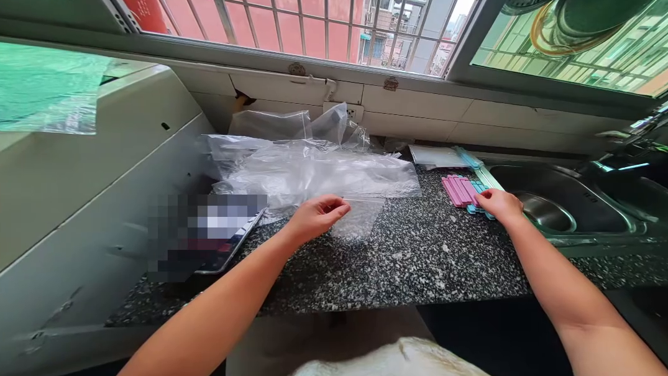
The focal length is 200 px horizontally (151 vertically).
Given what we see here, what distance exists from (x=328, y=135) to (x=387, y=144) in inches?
7.46

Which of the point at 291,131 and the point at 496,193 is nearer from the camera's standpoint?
the point at 496,193

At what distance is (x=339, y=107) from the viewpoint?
18.10 inches

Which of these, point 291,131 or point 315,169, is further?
point 291,131

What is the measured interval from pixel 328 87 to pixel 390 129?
0.838 feet

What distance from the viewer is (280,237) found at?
289mm

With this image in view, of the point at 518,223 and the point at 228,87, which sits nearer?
the point at 518,223

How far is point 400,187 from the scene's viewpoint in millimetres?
456

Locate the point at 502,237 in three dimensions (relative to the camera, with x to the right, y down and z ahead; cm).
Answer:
(35.9, 14.5, 36.4)

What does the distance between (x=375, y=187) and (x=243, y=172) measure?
0.967ft

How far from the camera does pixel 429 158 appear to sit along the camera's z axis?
52.7 cm

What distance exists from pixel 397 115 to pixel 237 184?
0.52 metres

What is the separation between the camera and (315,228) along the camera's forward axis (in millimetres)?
294

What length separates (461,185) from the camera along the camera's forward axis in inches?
17.80

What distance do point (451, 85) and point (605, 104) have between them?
569 millimetres

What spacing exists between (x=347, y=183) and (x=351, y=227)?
0.15 m

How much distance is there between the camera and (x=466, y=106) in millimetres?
525

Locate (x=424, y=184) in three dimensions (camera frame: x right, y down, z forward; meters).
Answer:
(0.237, -0.013, 0.481)

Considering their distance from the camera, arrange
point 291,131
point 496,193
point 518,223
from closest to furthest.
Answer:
point 518,223 < point 496,193 < point 291,131

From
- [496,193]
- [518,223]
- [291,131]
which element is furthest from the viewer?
[291,131]

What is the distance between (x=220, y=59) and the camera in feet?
1.65

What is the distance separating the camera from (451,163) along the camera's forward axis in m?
0.51

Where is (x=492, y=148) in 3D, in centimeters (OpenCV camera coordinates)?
(65.1, -21.3, 67.8)
